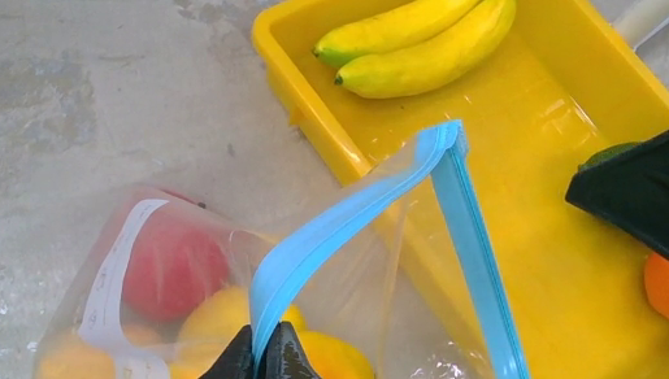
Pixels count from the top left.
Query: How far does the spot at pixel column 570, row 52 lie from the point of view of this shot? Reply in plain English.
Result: In camera coordinates, the spot at pixel column 570, row 52 has a depth of 47.0 cm.
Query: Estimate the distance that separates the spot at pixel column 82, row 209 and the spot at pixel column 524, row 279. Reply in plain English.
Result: The actual distance between the spot at pixel column 82, row 209 and the spot at pixel column 524, row 279 is close to 31.8 cm.
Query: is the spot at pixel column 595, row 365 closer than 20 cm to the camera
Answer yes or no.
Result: no
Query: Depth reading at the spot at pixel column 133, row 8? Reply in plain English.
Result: Measured from the camera, the spot at pixel column 133, row 8 is 43.9 cm away.
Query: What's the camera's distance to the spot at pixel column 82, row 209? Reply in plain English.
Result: The spot at pixel column 82, row 209 has a depth from the camera of 36.8 cm.
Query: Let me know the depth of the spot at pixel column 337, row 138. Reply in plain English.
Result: The spot at pixel column 337, row 138 lies at roughly 36.0 cm from the camera.
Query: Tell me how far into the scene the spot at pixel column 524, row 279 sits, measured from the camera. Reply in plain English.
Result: Looking through the camera, the spot at pixel column 524, row 279 is about 41.5 cm away.
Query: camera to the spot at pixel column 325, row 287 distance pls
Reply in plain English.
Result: Along the camera's viewing axis, the spot at pixel column 325, row 287 is 38.2 cm out.
